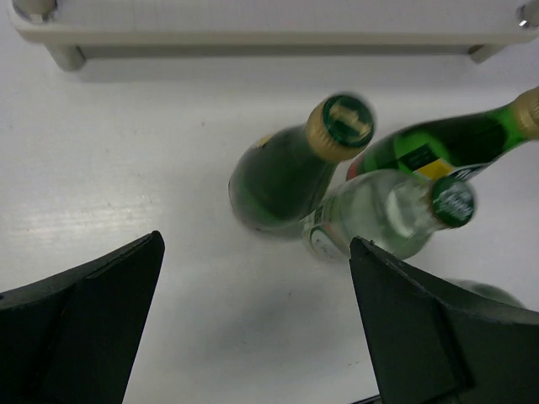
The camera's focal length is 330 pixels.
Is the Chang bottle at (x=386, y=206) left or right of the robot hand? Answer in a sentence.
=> Relative to the end effector, the Chang bottle at (x=386, y=206) falls on the right.
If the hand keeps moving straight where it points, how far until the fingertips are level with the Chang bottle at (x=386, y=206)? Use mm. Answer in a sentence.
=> For the fingertips to be even with the Chang bottle at (x=386, y=206), the arm must advance 50 mm.
